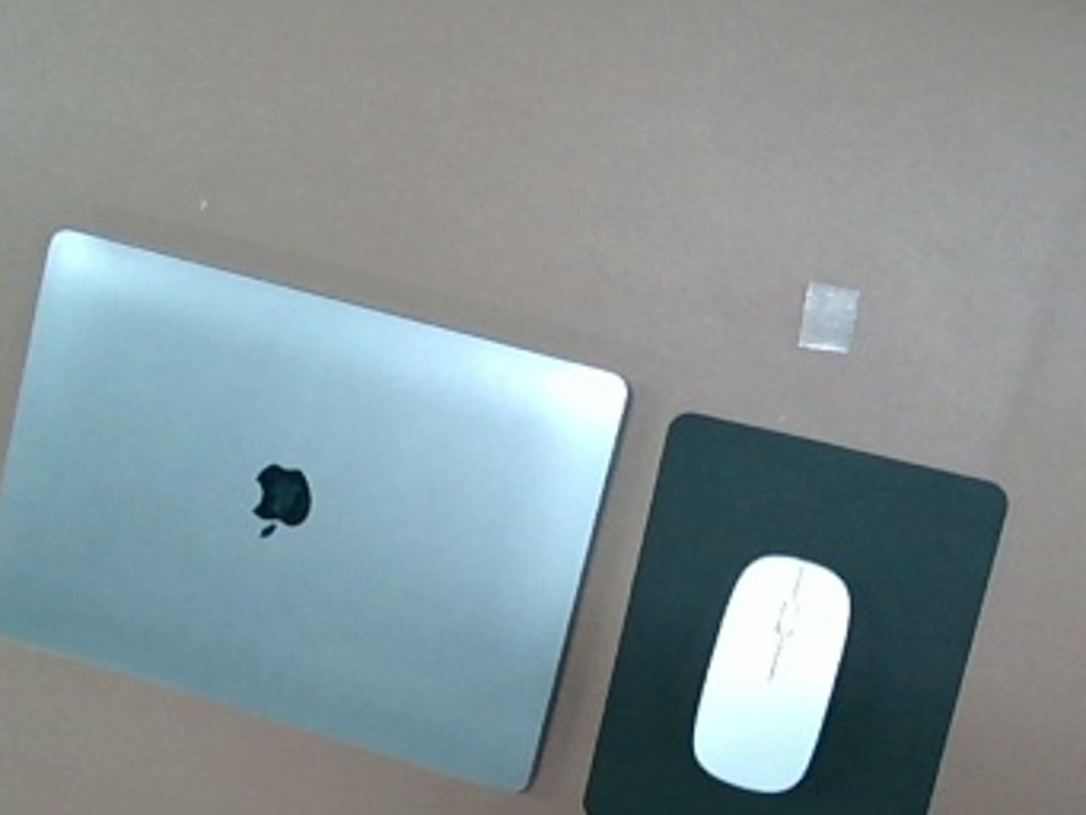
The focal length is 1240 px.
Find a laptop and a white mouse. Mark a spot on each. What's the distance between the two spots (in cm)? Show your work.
Laptop: at (297, 507), depth ≈ 60.9 cm
White mouse: at (778, 651), depth ≈ 58.9 cm
Offset across the image ≈ 24.6 cm
Depth offset = 60.9 − 58.9 = 2.0 cm
Total distance = √(offset across the image² + depth offset²) = √(24.6² + 2.0²) = 24.7 cm
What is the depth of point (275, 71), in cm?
59.9
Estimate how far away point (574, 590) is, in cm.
59.4
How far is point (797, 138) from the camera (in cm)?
57.0
